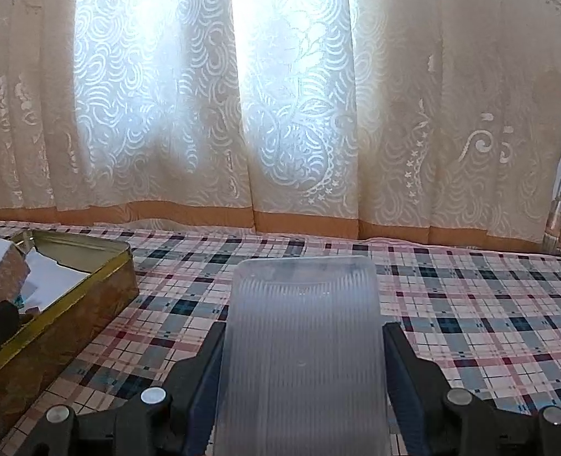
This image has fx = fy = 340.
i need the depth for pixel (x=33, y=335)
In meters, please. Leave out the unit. 0.184
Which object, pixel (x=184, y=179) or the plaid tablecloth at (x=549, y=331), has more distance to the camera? pixel (x=184, y=179)
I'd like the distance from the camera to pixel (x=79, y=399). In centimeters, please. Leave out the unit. 18.8
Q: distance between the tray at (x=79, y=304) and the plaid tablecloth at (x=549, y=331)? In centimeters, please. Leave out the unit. 43.2
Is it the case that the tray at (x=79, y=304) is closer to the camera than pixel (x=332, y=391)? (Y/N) N.
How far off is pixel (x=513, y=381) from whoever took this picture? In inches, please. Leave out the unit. 7.9
